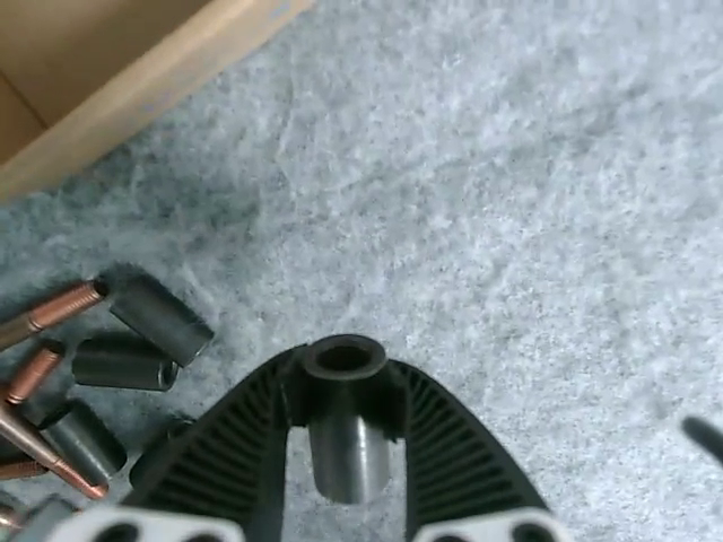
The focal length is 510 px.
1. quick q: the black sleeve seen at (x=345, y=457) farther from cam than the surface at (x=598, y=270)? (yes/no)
No
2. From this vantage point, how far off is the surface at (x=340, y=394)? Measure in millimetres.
111 mm
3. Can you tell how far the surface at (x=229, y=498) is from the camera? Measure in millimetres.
81 mm
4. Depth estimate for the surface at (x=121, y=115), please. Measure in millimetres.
130 mm
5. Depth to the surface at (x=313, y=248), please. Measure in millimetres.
184 mm
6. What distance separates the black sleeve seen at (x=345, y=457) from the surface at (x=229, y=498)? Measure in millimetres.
39 mm
